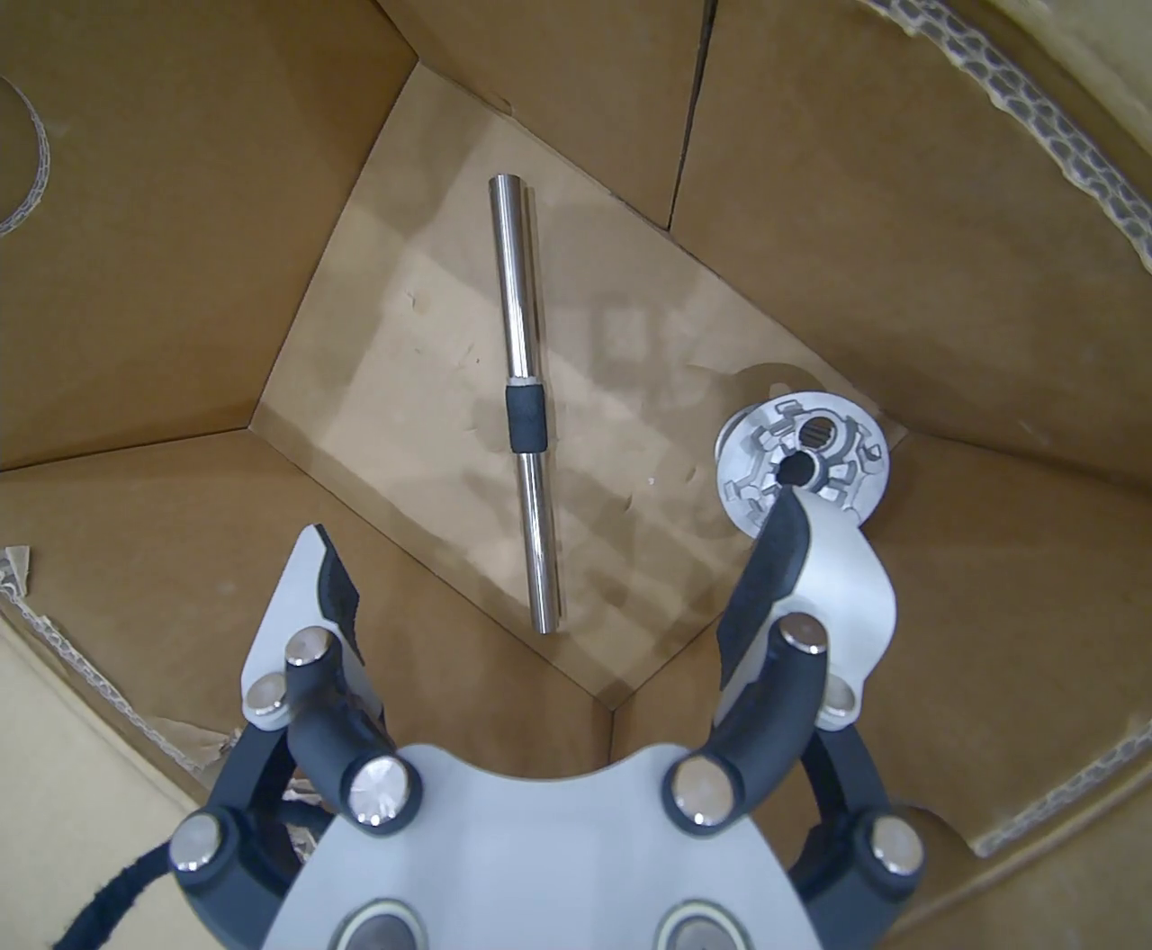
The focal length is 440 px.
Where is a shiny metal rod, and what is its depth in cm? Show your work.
Pixel: (522, 359)
Edge pixels: (506, 175), (544, 633)
Size in the image = √((544 - 506)² + (633 - 175)²) = 460 px
Physical size ≈ 22.6 cm
Depth = focal length × physical size / size in the image = 440 × 22.6 / 460 = 21.6 cm
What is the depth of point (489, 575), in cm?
25.1
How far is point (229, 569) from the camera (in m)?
0.187
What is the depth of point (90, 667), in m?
0.130
